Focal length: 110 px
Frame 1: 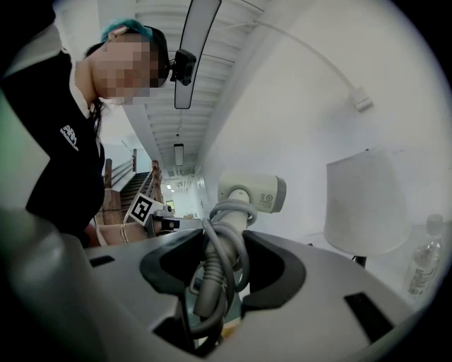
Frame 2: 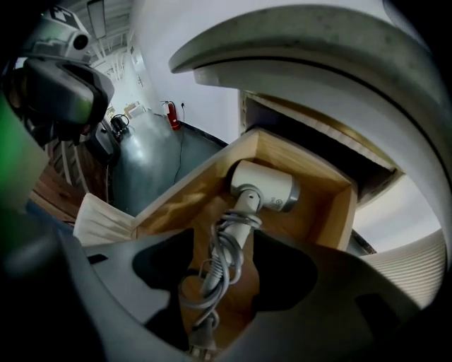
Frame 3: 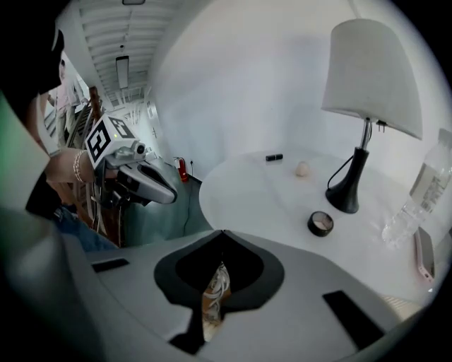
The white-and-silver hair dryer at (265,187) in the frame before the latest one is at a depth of 6.6in.
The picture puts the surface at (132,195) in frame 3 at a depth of 6.9in.
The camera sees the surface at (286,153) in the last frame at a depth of 19.1in.
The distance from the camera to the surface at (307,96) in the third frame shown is 14.4in.
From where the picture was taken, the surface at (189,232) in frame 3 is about 44.6in away.
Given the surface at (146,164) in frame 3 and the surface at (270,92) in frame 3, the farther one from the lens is the surface at (270,92) in frame 3.
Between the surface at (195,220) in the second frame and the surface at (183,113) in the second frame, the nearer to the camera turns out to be the surface at (195,220) in the second frame.
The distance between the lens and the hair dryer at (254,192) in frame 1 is 6.2in.
